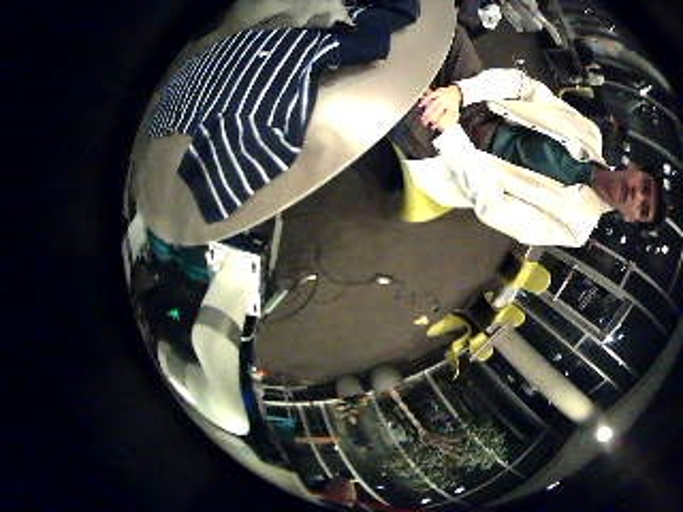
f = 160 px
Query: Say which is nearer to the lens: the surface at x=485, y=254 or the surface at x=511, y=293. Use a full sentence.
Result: Comparing how far the surface at x=485, y=254 and the surface at x=511, y=293 are from the camera, the nearer is the surface at x=485, y=254.
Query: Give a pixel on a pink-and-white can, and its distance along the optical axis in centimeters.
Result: I can't see the pink-and-white can here.
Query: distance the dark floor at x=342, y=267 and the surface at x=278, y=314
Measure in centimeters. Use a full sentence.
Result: The distance from the dark floor at x=342, y=267 to the surface at x=278, y=314 is 77.0 cm.
